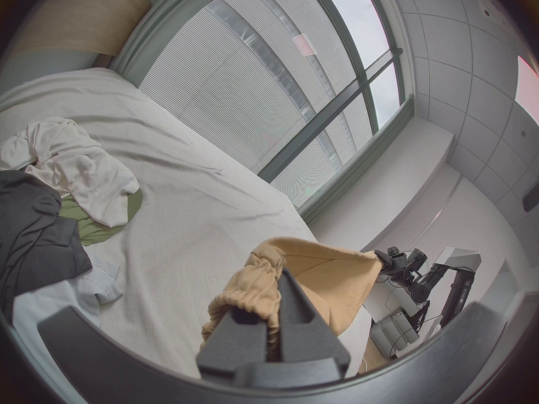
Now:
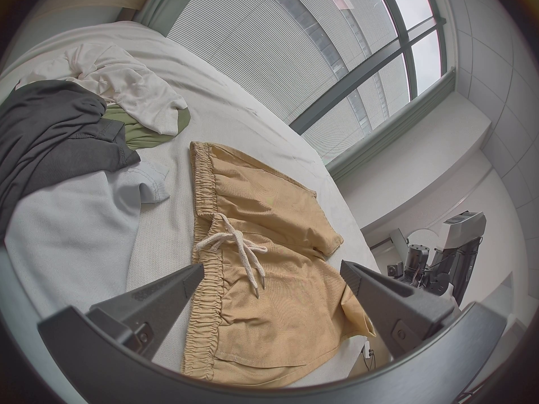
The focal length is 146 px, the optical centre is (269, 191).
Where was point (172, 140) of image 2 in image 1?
[123, 229]
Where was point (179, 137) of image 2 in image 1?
[130, 224]
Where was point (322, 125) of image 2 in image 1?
[290, 171]
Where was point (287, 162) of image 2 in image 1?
[250, 223]
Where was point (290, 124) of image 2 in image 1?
[260, 172]
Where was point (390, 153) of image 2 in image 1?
[359, 187]
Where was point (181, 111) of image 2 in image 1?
[132, 195]
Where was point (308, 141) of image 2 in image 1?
[279, 187]
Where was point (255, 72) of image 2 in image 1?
[223, 125]
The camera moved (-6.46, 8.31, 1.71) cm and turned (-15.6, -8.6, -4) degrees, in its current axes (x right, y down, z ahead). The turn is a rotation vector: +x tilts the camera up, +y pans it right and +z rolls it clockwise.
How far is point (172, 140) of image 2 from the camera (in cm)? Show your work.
Match in image 1: (123, 229)
Lens distortion: too large to triangulate
Depth: about 22.0 cm
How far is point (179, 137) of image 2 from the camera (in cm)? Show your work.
Match in image 1: (130, 224)
Lens distortion: too large to triangulate
Depth: about 23.4 cm
